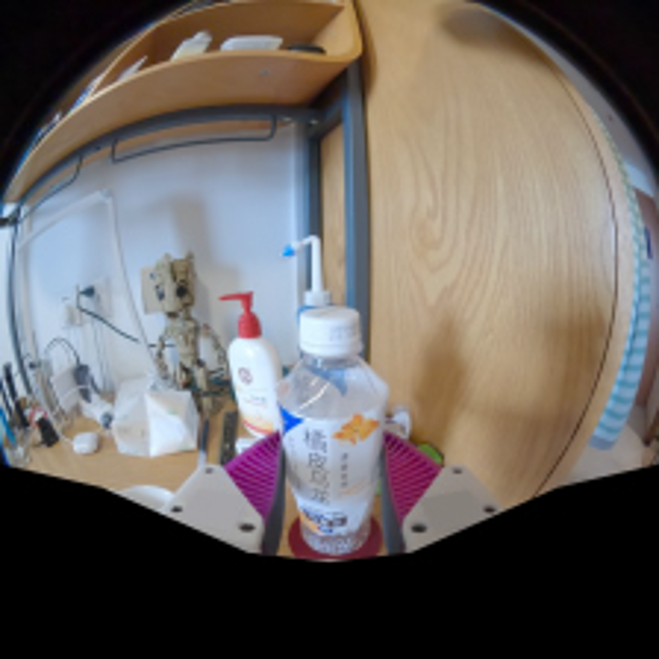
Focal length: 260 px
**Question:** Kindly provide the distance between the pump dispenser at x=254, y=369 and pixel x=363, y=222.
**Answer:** approx. 23.0 cm

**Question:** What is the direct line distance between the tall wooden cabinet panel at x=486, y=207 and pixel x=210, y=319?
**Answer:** approx. 48.3 cm

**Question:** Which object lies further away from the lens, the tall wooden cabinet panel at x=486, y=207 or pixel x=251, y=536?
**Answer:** the tall wooden cabinet panel at x=486, y=207

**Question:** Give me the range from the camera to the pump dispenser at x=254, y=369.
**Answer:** approx. 27.7 cm

